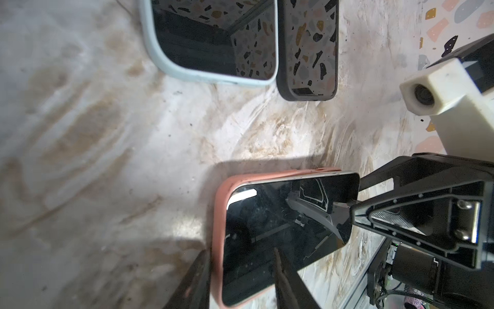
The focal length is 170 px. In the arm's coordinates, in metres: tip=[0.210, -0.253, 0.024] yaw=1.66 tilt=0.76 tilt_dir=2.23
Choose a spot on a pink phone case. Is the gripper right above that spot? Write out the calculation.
Pink phone case: at (217, 227)
Where the gripper would land: (234, 257)
Gap right in the picture ≈ -0.009 m
Gap up in the picture ≈ 0.017 m
Picture right, in the arm's axes = (cos(yaw), sin(yaw)) = (cos(1.66), sin(1.66)) = (-0.089, 0.996)
Picture up, in the arm's axes = (-sin(yaw), cos(yaw)) = (-0.996, -0.089)
Move = gap right × picture right + gap up × picture up = -0.009 × (-0.089, 0.996) + 0.017 × (-0.996, -0.089) = (-0.016, -0.010) m
New position = tip + move = (0.210, -0.253) + (-0.016, -0.010) = (0.194, -0.263) m
Length of the move = √((-0.016)² + (-0.010)²) = 0.019 m
Lined up (within 0.02 m)? 0.019 < 0.02, so yes
